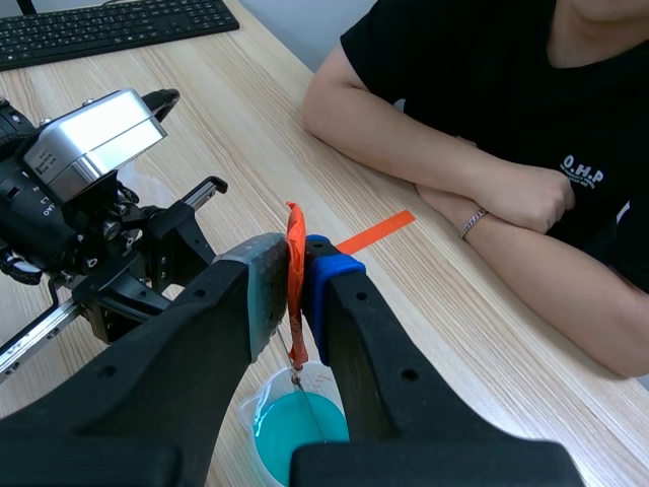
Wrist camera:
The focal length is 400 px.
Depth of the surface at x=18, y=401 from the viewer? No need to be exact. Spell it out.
thirty-four centimetres
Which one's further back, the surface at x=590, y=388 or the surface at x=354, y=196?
the surface at x=354, y=196
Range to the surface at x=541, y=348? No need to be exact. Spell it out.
forty-four centimetres
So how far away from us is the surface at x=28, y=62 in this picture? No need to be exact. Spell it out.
fifty-nine centimetres
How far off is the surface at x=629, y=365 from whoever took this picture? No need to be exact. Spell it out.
forty centimetres
